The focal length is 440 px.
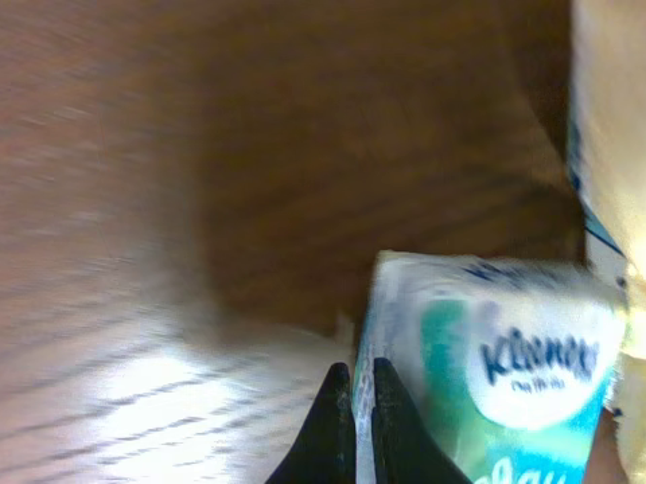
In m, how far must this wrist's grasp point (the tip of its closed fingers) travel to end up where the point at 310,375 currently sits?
0.019

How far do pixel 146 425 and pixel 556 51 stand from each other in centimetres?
13.4

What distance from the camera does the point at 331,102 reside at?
0.097 metres

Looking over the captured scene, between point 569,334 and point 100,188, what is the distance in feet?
0.345

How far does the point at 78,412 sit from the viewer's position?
0.106m

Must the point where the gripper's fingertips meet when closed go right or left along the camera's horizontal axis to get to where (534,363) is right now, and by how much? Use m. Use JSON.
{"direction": "right", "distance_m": 0.039}

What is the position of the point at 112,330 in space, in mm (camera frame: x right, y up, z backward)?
(-48, -20, -103)

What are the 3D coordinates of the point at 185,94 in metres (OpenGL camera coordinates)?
(-0.029, 0.031, -0.093)

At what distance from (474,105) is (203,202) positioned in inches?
2.62

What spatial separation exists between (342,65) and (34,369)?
9.7 cm

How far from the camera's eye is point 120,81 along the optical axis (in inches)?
3.60

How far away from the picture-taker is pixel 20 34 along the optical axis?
0.088m

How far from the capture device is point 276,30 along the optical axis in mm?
92

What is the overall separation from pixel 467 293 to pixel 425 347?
0.015 metres

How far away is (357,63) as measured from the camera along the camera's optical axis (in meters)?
0.096

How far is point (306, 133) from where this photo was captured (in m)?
0.098

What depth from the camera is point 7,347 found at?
0.330ft

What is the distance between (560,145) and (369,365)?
72 millimetres

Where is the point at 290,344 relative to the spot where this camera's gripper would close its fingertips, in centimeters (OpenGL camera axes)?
(-1.4, 0.9, -1.4)

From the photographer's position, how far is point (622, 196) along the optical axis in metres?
0.084

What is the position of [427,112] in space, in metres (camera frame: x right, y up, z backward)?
(0.024, 0.030, -0.100)

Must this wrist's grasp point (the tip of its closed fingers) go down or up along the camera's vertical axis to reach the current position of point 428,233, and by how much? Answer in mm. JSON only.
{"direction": "up", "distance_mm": 37}
